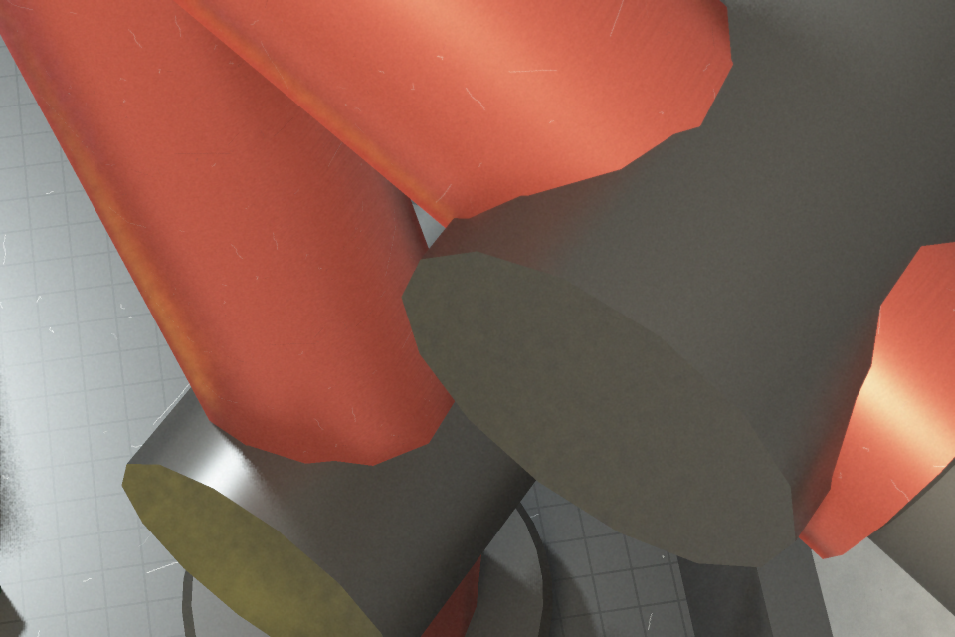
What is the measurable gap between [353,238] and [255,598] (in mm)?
171

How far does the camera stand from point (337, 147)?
60.3cm

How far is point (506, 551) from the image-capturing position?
0.881 meters

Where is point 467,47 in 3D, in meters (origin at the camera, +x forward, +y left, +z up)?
(0.489, 0.002, 0.058)

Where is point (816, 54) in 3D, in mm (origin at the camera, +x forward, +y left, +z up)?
(512, -76, 60)

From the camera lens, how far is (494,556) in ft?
2.887

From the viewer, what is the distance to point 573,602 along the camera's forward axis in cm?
90.9

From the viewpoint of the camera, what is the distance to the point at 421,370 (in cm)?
68.0

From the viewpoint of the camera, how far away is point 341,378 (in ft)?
2.152

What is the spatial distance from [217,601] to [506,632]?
11.1cm

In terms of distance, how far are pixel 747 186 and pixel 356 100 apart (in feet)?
0.289

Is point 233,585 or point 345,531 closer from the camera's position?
point 345,531

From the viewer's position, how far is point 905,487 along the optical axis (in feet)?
1.680

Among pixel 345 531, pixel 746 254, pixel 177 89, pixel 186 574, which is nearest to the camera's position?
pixel 746 254

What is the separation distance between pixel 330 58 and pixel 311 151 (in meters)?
0.099

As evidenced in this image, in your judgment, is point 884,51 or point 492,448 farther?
point 492,448

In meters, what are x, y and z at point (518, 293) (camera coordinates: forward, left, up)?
(0.502, -0.009, 0.006)

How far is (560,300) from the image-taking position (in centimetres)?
49.2

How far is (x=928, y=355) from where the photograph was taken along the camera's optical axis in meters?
0.508

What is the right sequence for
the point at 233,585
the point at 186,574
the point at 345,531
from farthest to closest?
the point at 186,574 > the point at 233,585 > the point at 345,531

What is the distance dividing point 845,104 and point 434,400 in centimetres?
22.0

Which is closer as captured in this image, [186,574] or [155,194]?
[155,194]

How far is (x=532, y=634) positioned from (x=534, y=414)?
0.333 metres
